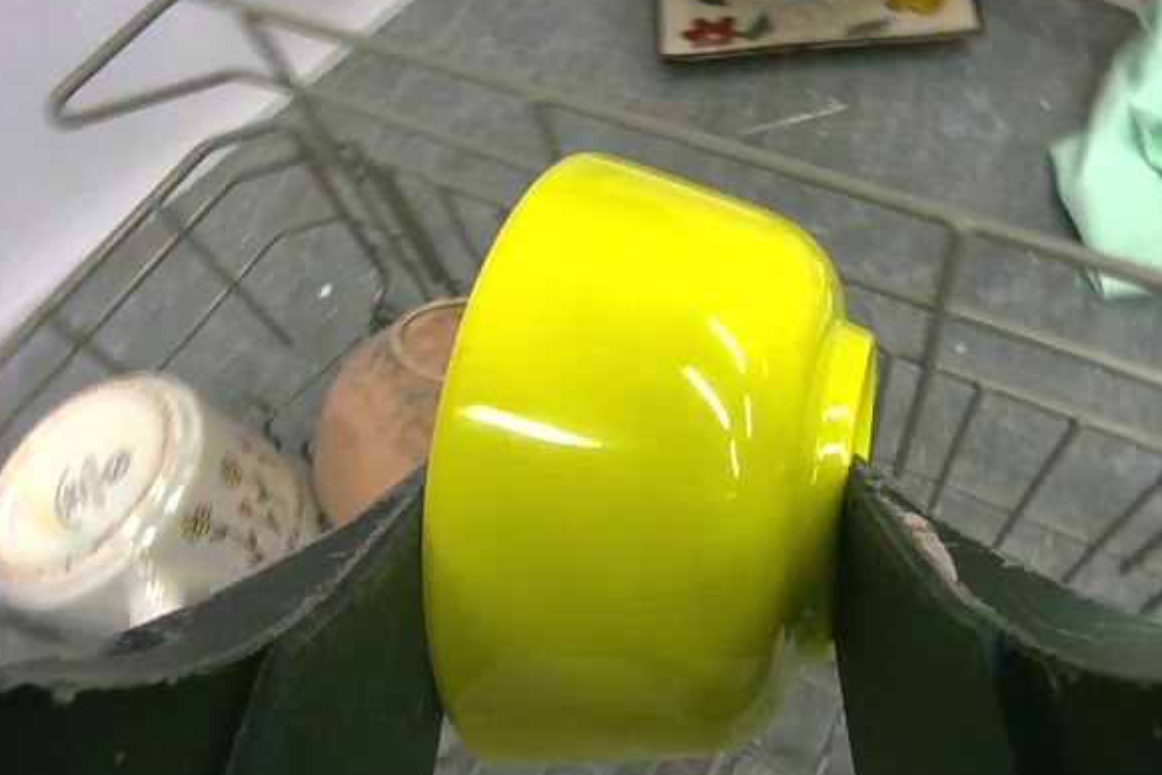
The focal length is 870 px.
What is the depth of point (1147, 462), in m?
0.41
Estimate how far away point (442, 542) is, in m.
0.11
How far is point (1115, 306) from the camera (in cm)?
45.6
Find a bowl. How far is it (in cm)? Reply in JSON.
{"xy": [661, 386], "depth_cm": 11.4}
